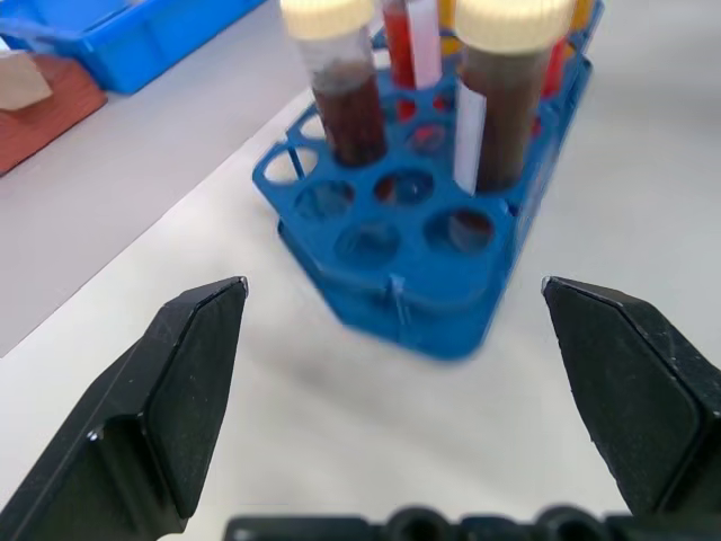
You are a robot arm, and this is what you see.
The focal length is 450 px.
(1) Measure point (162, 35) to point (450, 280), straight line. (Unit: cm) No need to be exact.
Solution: 39 cm
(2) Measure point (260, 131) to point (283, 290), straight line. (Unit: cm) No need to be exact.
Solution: 16 cm
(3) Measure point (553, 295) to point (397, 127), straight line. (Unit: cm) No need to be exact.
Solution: 15 cm
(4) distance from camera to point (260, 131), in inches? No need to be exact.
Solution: 13 in
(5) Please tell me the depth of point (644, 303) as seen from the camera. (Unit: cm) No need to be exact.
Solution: 8 cm
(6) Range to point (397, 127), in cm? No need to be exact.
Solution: 22 cm
